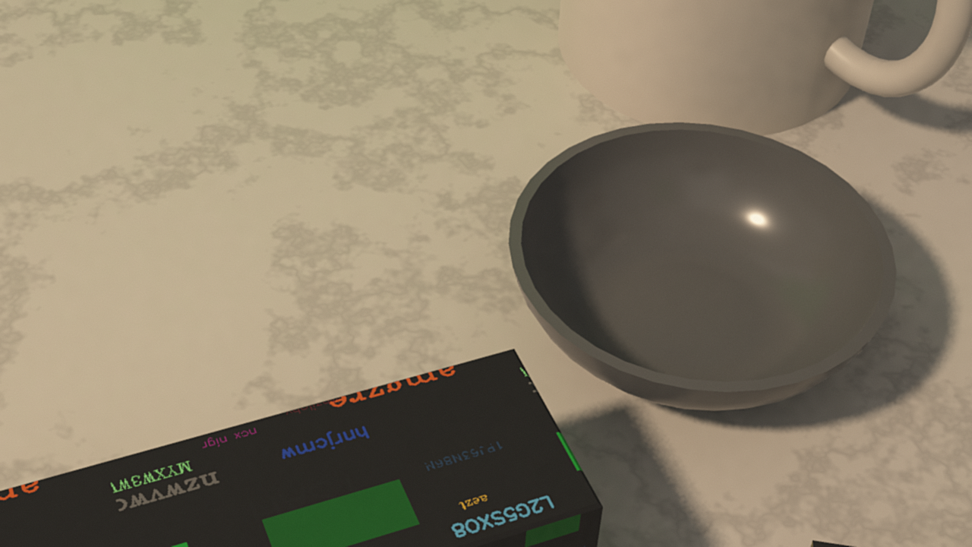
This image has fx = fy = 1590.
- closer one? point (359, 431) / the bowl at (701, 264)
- Point (359, 431)
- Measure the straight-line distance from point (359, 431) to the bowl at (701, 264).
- About 12.6cm
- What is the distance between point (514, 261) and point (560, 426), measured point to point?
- About 4.1cm
